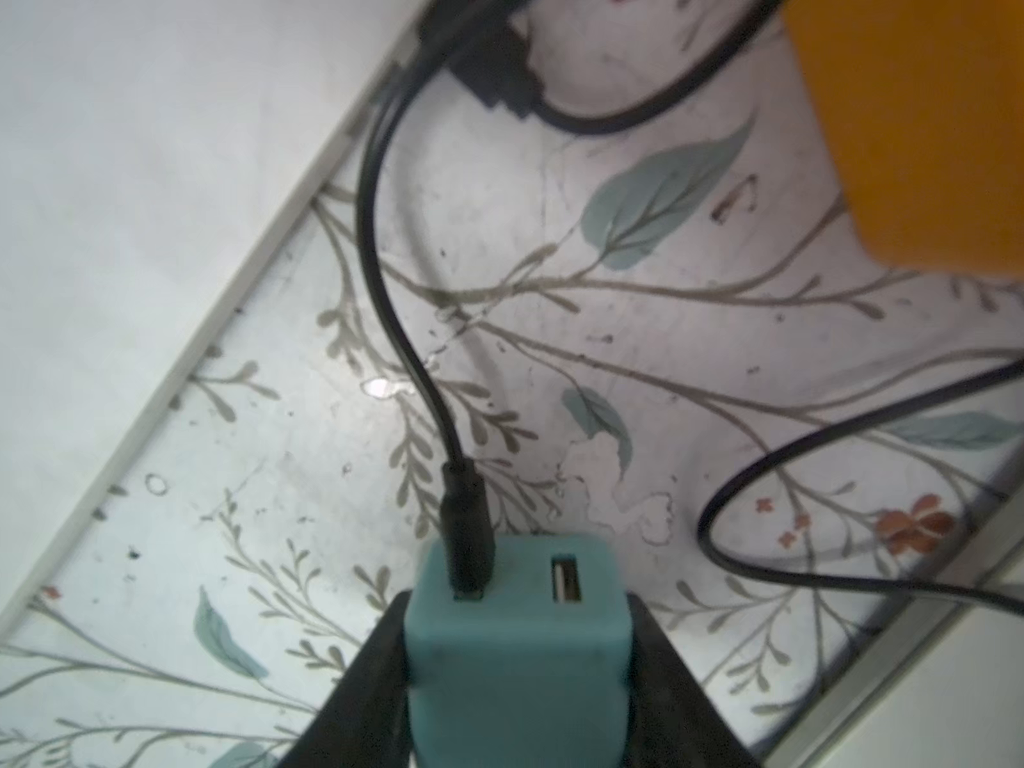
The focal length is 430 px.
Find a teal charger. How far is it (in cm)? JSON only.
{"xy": [518, 657], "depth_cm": 7.3}
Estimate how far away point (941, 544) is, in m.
0.095
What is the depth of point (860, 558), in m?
0.097
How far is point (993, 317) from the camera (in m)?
0.081
